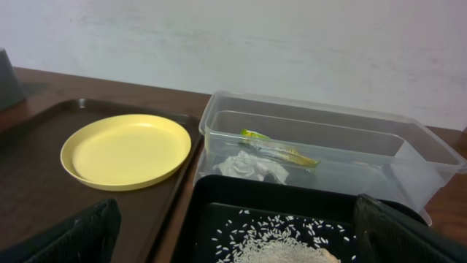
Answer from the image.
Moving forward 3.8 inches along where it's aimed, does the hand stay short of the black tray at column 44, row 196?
yes
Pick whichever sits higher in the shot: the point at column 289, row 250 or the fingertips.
The fingertips are higher in the shot.
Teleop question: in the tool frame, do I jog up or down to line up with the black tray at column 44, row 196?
You'd move down.
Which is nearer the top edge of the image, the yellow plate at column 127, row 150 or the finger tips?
The yellow plate at column 127, row 150 is nearer the top of the image than the finger tips.
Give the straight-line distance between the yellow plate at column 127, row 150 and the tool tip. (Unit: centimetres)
About 32.8 centimetres from the yellow plate at column 127, row 150.
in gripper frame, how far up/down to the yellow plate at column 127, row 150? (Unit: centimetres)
Go 11.5 centimetres down.
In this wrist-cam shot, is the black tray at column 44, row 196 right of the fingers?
no
